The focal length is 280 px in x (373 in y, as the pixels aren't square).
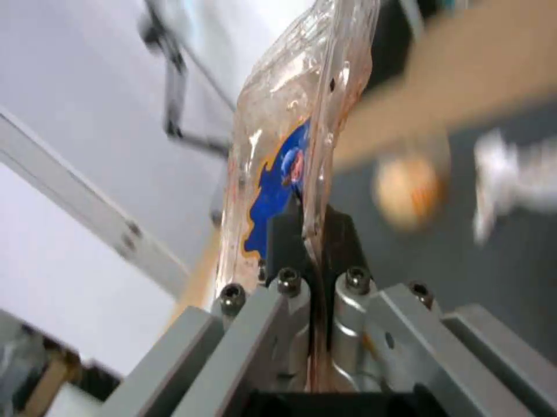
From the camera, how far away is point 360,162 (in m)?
0.574

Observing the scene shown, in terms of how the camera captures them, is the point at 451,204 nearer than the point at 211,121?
Yes

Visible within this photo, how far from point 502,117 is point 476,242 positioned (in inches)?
6.35

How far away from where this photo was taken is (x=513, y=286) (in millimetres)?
277

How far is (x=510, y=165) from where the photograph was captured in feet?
1.090

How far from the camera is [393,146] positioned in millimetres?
524

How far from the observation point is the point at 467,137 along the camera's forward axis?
0.411 meters

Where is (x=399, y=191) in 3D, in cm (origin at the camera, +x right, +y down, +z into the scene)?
(15.4, -1.6, 36.3)

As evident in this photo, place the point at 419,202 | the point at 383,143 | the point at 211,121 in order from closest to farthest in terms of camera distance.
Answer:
1. the point at 419,202
2. the point at 383,143
3. the point at 211,121

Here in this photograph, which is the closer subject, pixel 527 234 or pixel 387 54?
pixel 527 234

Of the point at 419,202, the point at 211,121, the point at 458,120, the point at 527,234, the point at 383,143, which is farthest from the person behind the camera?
the point at 211,121

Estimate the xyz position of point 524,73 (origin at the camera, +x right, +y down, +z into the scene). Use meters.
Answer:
(0.344, -0.142, 0.394)

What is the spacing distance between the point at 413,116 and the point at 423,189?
216 mm

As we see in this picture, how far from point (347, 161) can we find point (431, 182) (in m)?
0.261

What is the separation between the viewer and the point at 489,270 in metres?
0.298

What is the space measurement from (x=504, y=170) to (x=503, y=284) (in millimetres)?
108

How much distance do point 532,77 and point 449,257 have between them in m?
0.233

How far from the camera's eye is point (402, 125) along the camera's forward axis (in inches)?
21.07

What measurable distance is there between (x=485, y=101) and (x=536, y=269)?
230mm

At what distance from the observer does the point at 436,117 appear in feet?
1.573

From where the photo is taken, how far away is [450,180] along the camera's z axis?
0.390 meters

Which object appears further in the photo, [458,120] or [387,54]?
[387,54]

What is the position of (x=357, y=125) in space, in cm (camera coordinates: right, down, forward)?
(18.0, -14.4, 65.8)
